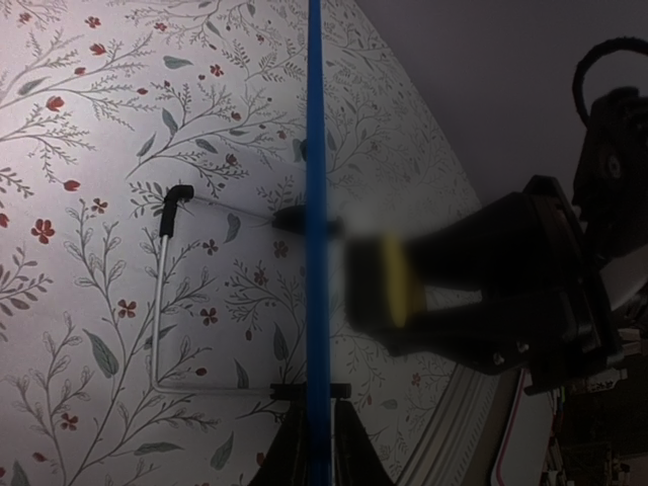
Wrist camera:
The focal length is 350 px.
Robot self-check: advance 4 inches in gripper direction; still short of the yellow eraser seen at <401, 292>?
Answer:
No.
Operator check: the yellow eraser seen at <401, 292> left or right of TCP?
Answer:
Right.
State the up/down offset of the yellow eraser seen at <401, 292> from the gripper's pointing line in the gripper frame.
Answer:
0.5 inches up.
